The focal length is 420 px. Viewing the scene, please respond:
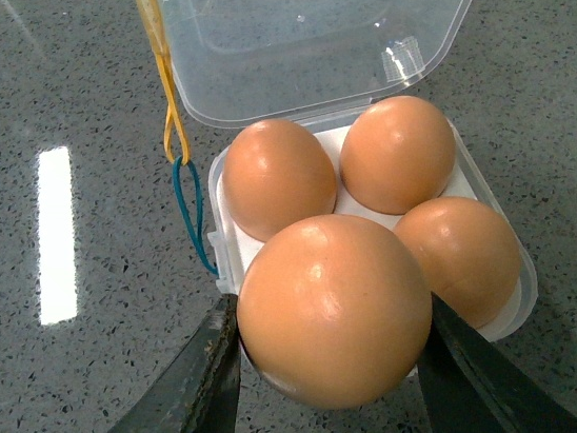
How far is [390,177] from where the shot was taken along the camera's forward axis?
14.5cm

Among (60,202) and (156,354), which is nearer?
(156,354)

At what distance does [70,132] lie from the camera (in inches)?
8.82

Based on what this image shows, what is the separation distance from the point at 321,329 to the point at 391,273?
0.018 m

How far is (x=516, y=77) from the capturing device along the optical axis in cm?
22.9

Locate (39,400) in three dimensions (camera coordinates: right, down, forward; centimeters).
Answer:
(-9.6, 7.1, 15.9)

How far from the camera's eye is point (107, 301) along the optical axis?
0.177m

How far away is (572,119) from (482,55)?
0.060 meters

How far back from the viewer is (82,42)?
260 millimetres

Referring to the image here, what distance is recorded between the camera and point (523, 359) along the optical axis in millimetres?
159

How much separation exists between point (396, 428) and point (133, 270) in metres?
0.123

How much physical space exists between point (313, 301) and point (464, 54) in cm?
21.6

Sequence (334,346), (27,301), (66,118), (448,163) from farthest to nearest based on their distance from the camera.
(66,118)
(27,301)
(448,163)
(334,346)

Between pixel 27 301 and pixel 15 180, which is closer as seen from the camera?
pixel 27 301

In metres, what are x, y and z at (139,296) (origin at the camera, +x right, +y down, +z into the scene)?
(-0.063, 0.034, 0.177)

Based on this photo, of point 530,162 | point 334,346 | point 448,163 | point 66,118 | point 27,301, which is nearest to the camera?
point 334,346

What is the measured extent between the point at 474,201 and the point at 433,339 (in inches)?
2.42

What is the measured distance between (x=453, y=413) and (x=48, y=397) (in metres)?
0.152

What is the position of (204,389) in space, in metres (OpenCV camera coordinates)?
(-0.014, 0.030, 0.072)

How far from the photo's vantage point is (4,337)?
0.563ft

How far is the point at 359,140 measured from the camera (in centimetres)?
15.0

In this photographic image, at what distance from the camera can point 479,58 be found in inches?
9.36
